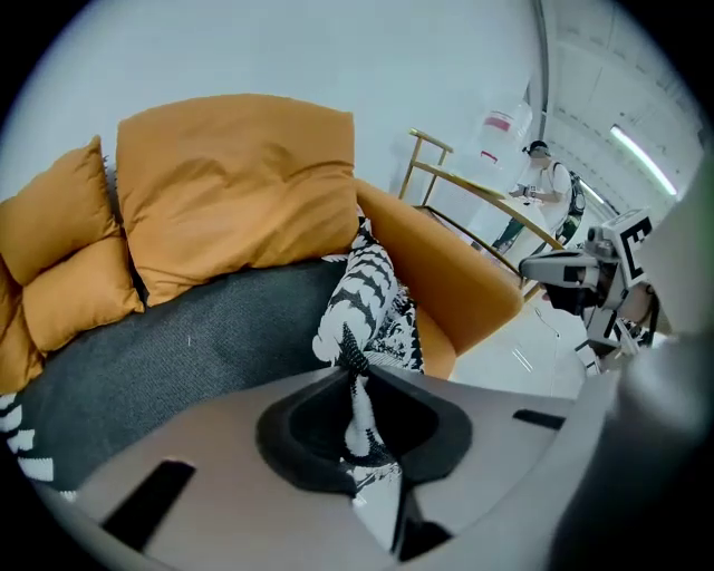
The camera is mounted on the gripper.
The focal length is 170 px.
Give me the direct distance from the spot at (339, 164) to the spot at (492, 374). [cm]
Roughly 129.9 cm in a straight line.
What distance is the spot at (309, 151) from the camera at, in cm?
Depth: 27.8 cm.
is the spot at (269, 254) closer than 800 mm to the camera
yep
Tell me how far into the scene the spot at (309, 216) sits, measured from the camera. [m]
It's 0.325 m away.
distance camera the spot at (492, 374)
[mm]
About 806 mm from the camera.
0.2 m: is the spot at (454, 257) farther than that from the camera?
yep
